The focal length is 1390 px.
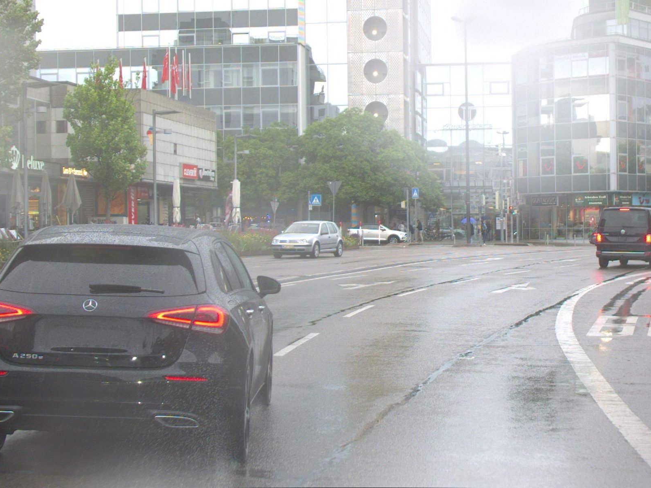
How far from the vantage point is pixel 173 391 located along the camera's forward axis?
7.46m

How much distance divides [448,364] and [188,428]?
25.8ft

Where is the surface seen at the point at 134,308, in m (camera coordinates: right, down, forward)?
(-1.03, 0.35, 7.53)

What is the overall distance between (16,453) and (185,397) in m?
0.94

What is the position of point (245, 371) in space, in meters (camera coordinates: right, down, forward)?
(-0.42, 0.68, 7.44)

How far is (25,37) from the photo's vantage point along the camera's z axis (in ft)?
159

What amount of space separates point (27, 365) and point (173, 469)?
96cm

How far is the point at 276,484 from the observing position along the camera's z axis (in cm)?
758

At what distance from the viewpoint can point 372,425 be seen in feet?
34.3

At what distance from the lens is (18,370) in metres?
7.49

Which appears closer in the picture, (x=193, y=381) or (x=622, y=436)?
(x=193, y=381)

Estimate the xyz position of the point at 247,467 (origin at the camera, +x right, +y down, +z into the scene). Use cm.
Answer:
(-45, 130, 815)

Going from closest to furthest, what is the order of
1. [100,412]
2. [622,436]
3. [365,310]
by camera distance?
1. [100,412]
2. [622,436]
3. [365,310]

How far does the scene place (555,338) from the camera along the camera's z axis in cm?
1822

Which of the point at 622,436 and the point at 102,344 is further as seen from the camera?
the point at 622,436

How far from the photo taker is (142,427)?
7.52 meters

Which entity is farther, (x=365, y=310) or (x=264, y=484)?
(x=365, y=310)

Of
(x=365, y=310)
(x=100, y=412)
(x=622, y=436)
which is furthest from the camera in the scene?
(x=365, y=310)

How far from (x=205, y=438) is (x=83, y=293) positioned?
102 cm

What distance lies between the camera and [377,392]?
12.7 metres

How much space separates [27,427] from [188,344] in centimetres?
98

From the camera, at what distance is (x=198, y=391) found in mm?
7431

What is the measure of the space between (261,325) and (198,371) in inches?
17.0
